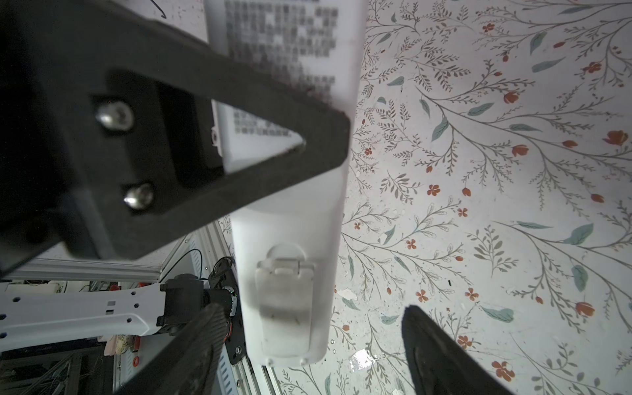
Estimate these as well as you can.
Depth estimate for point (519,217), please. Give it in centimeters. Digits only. 25.6
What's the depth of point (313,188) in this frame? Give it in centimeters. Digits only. 8.3
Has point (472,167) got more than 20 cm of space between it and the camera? yes
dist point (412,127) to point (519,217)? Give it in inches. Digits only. 7.3
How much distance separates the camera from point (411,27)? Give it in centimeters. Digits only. 42.9
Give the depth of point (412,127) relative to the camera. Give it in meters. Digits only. 0.365
